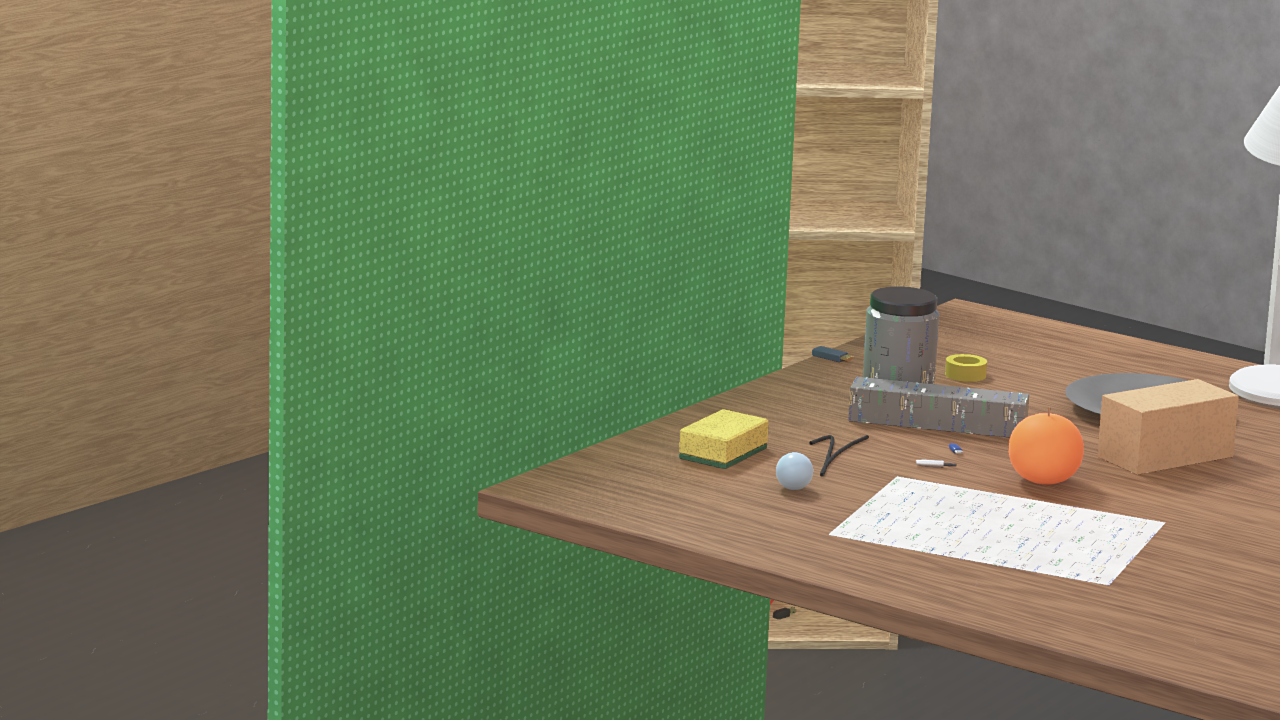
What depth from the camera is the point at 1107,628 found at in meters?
3.267

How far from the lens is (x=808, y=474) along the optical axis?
11.826ft

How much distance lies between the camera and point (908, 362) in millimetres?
3875

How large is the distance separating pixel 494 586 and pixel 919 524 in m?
0.744

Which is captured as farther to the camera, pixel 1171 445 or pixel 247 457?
pixel 247 457

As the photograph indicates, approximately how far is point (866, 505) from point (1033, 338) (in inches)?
27.18

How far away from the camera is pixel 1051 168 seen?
7.554 metres

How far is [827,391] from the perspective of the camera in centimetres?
396.1

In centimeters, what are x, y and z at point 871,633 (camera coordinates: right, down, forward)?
(37.9, 44.8, 559.6)

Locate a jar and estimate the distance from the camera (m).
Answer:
(901, 335), 3.865 m

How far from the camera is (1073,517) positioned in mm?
3570

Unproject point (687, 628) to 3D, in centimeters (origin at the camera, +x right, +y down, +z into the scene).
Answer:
(6.2, 35.3, 449.0)

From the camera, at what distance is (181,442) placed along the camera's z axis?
623.3 cm

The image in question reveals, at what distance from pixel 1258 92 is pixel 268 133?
2196mm

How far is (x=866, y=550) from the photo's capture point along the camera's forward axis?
345.1 centimetres

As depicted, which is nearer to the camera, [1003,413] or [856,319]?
[1003,413]

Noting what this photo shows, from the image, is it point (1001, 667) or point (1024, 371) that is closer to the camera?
point (1024, 371)

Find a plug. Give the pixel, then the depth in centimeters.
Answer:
[831, 354], 407.6 centimeters

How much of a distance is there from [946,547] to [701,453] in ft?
1.122
